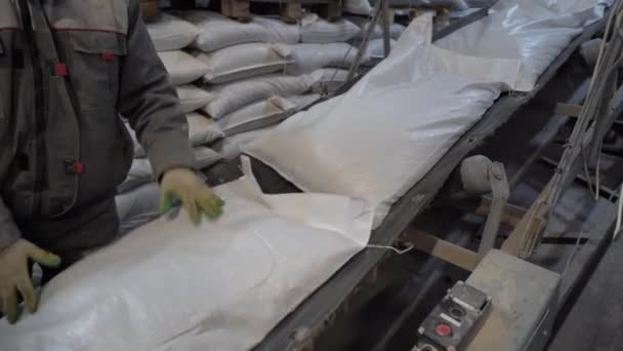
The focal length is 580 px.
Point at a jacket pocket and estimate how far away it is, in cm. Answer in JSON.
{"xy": [96, 67], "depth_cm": 137.9}
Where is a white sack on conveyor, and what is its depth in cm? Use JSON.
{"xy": [383, 124], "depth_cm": 169.8}
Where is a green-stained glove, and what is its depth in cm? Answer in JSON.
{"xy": [189, 195], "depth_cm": 138.2}
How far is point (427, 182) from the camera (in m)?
1.686
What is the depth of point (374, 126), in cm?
169.3
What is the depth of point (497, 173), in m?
1.669
